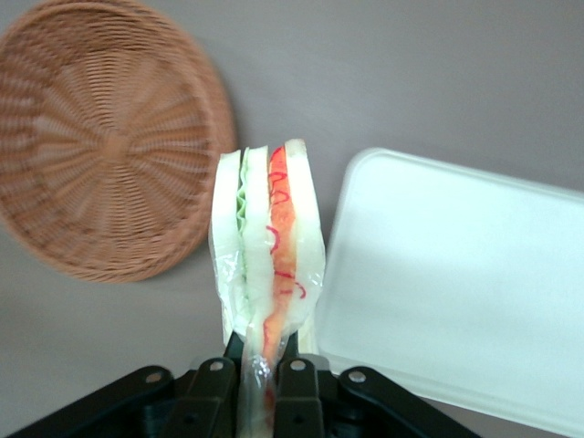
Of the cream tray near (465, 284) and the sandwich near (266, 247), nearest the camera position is the sandwich.
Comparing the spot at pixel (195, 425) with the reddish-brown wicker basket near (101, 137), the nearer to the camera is the spot at pixel (195, 425).
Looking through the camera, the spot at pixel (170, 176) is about 40.3 cm away.
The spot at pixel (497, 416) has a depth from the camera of 41.1 cm.
